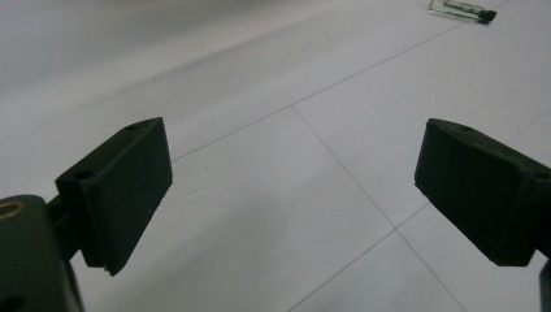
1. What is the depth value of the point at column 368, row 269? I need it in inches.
Looks like 5.1 in.
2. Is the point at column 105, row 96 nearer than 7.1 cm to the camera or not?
No
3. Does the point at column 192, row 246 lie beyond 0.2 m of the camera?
No
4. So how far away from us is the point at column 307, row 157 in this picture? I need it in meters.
Close to 0.154 m.
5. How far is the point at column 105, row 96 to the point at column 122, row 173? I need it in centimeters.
Best guess: 12.4 cm.
